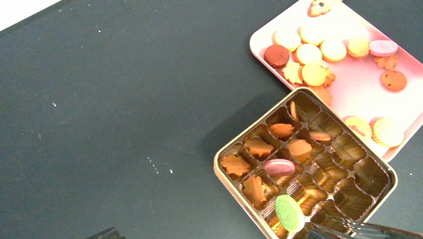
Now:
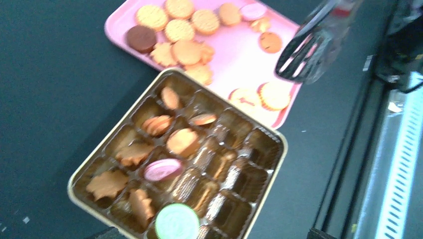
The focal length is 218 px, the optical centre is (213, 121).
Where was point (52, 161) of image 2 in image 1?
[194, 135]
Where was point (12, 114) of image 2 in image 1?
[174, 94]
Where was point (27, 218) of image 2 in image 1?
[171, 171]
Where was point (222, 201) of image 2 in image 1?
[321, 209]
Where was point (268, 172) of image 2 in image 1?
[373, 198]
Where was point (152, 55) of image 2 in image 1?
[283, 71]
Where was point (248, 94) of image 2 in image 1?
[360, 124]
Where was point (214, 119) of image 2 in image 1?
[329, 138]
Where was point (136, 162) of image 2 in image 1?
[260, 155]
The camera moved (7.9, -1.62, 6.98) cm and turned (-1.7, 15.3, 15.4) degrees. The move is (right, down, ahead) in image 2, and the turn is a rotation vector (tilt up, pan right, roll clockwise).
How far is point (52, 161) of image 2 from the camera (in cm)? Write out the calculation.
Same point in image 1: (194, 135)
Lens distortion: small
With the camera's turn undone = (194, 135) rotated by (1.7, -15.3, -15.4) degrees = (137, 142)
Parallax in x = 137 − 52 = 85 px
Pixels from centre = 137 − 213 = -76 px
Depth = (focal length × move right − pixels from centre × move ahead) ÷ parallax = (218 × 7.9 − (-76) × 6.98) ÷ 85 = (1722.2 − (-530.48)) ÷ 85 = 2252.68 ÷ 85 = 26.5 cm
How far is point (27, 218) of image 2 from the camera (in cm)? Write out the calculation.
Same point in image 1: (171, 171)
Lens distortion: small
With the camera's turn undone = (171, 171) rotated by (1.7, -15.3, -15.4) degrees = (123, 186)
Parallax in x = 123 − 27 = 96 px
Pixels from centre = 123 − 213 = -90 px
Depth = (focal length × move right − pixels from centre × move ahead) ÷ parallax = (218 × 7.9 − (-90) × 6.98) ÷ 96 = (1722.2 − (-628.2)) ÷ 96 = 2350.4 ÷ 96 = 24.5 cm
